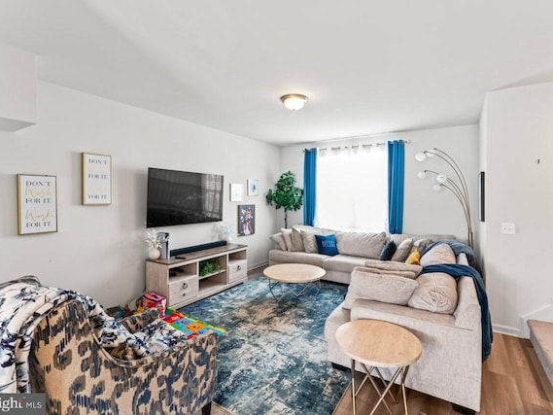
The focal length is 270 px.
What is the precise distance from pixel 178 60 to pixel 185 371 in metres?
2.37

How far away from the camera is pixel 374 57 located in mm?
2250

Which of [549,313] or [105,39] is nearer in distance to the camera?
[105,39]

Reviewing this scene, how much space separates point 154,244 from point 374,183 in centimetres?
392

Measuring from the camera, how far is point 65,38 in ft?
6.87

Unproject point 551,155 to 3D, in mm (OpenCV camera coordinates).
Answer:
(2752, -524, 2600)

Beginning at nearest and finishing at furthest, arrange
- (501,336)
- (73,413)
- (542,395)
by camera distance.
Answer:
(73,413) → (542,395) → (501,336)

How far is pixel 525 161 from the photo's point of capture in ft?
8.87

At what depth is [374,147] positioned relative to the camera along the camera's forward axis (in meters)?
5.13

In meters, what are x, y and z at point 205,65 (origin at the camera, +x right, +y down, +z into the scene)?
(-0.62, -1.26, 2.46)

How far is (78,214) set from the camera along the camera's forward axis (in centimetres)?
315

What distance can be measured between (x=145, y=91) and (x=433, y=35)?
285 cm

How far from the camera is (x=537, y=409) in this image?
71.8 inches

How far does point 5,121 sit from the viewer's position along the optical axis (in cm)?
229

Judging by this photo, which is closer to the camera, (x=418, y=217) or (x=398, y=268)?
(x=398, y=268)

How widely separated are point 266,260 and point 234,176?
6.56 feet

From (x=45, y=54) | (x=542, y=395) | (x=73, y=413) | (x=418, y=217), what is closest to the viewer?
(x=73, y=413)

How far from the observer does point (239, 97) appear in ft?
10.6

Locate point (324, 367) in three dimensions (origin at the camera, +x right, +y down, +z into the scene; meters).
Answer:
(0.42, 1.38, 2.34)

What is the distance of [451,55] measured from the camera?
7.18ft

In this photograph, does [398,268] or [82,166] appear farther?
[82,166]

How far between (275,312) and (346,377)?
142cm

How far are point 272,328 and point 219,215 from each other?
2294mm
